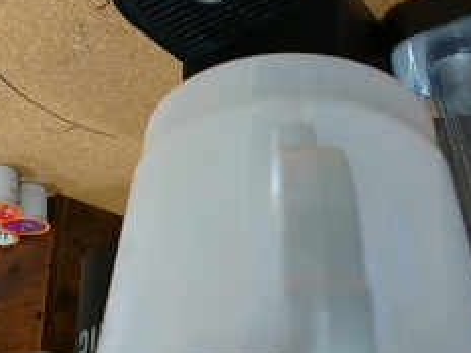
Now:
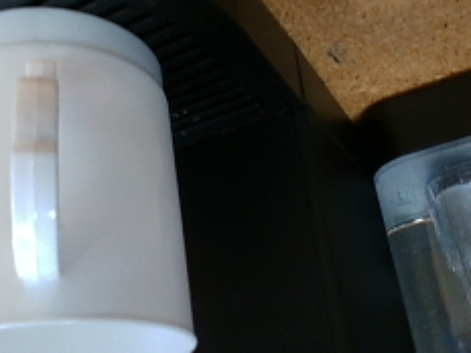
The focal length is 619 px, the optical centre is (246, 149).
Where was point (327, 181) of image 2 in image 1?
[350, 41]
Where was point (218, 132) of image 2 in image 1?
[287, 16]
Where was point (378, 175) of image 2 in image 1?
[393, 53]
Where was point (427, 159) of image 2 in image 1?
[425, 39]
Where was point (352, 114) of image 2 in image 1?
[378, 16]
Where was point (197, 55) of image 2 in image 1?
out of view
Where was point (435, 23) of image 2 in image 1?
out of view
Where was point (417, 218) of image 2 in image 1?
[417, 80]
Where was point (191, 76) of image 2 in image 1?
out of view
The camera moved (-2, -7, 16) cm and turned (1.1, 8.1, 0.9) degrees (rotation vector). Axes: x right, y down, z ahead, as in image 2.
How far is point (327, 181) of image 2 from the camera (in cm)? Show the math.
Same point in image 1: (350, 41)
Lens distortion: small
Without the rotation = (350, 41) rotated by (-1.1, -8.1, -0.9) degrees = (260, 54)
Parallax in y = 54 − 181 = -127 px
Pixels from centre = 54 − 149 = -95 px
Depth = (focal length × move down − pixels from centre × move ahead) / parallax = (619 × (-7) − (-95) × 16) / (-127) = (-4333 − (-1520)) / (-127) = -2813 / (-127) = 22.1 cm
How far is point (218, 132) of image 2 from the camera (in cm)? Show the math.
Same point in image 1: (287, 16)
Lens distortion: small
Without the rotation = (287, 16) rotated by (-1.1, -8.1, -0.9) degrees = (197, 28)
Parallax in y = 28 − 132 = -104 px
Pixels from centre = 28 − 149 = -121 px
Depth = (focal length × move down − pixels from centre × move ahead) / parallax = (619 × (-7) − (-121) × 16) / (-104) = (-4333 − (-1936)) / (-104) = -2397 / (-104) = 23.0 cm
